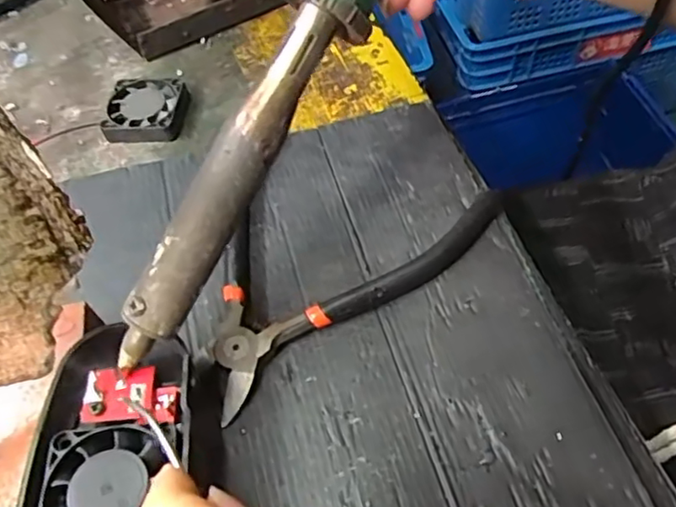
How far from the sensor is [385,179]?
0.986 ft

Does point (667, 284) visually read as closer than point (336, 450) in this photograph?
No

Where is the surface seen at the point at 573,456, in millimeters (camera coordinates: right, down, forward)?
(87, 74, 218)

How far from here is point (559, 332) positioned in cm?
25.0

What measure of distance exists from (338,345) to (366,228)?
0.204ft

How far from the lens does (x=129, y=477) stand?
7.78 inches

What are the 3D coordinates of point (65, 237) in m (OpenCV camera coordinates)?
(-0.097, -0.006, 0.221)

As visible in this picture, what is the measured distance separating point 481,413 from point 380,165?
0.443 feet

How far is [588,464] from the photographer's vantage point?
21.6cm

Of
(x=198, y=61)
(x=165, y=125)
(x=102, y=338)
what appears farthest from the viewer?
(x=198, y=61)

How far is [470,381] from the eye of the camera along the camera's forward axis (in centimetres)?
24.0

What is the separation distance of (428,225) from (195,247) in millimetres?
122

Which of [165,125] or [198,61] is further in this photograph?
[198,61]

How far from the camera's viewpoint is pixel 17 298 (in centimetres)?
21.8

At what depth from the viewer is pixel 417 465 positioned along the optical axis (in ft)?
0.734

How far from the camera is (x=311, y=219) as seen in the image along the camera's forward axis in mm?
295

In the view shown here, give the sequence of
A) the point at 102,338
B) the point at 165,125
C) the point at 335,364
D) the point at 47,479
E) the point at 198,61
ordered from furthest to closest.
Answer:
the point at 198,61 > the point at 165,125 > the point at 335,364 > the point at 102,338 > the point at 47,479

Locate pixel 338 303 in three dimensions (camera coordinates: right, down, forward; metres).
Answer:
(0.000, 0.021, 0.256)

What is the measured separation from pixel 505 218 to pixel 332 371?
0.365 ft

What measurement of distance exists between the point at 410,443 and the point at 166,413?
90mm

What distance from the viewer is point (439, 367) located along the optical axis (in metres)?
0.245

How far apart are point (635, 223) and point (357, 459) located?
0.938 feet

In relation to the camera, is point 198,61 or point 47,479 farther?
point 198,61
